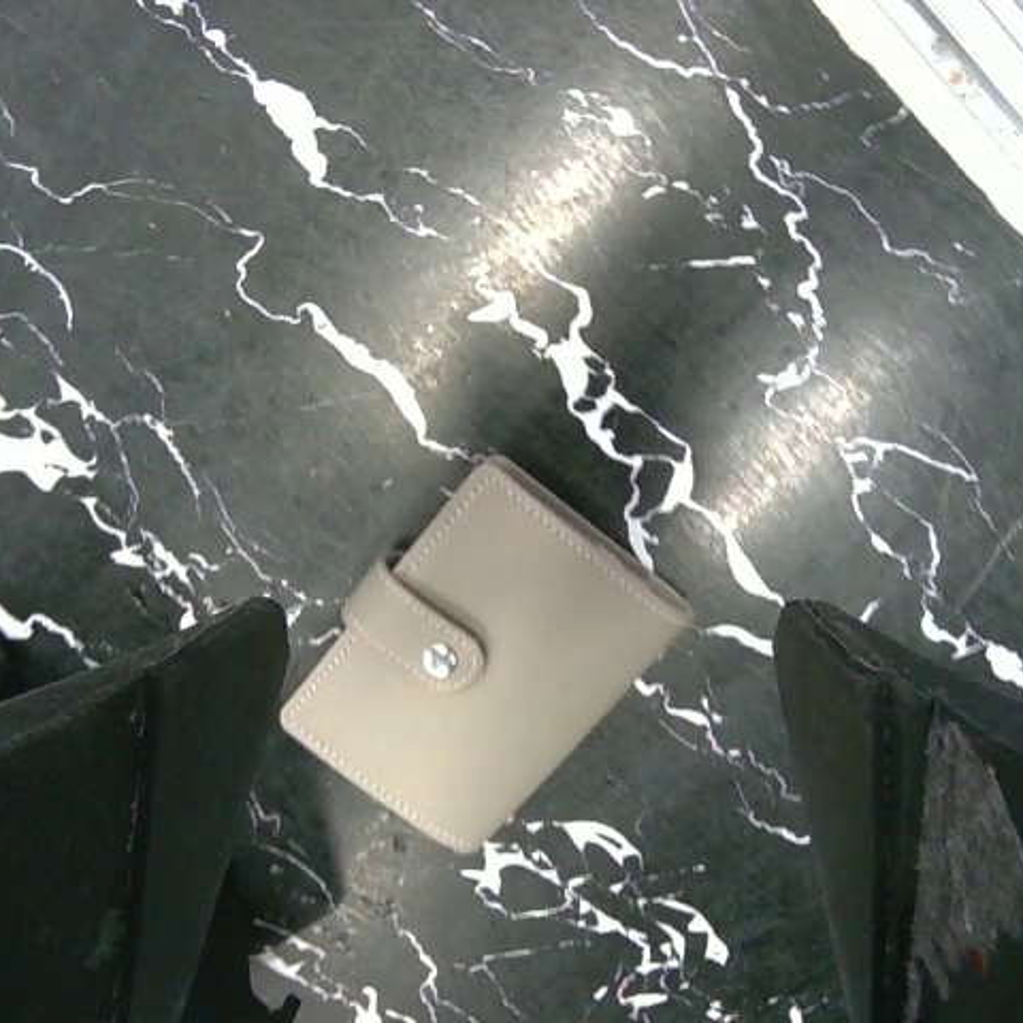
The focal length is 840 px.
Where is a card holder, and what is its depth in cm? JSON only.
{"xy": [491, 644], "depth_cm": 23.4}
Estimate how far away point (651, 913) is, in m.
0.286
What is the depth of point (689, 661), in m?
0.259
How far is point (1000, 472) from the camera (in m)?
0.239
